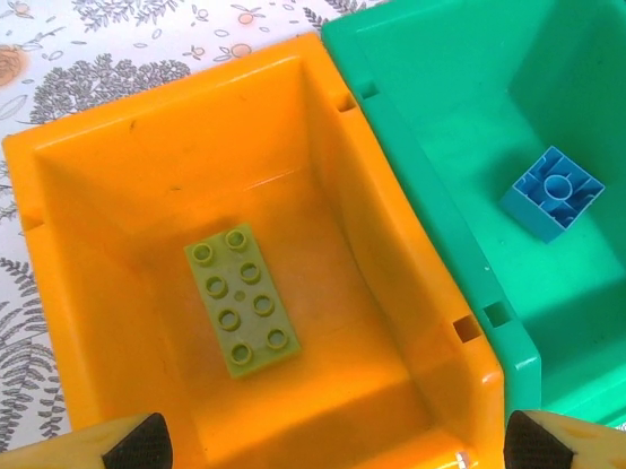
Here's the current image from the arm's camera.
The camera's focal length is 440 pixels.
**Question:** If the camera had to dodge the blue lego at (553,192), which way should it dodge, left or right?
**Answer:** left

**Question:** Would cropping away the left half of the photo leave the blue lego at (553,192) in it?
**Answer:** yes

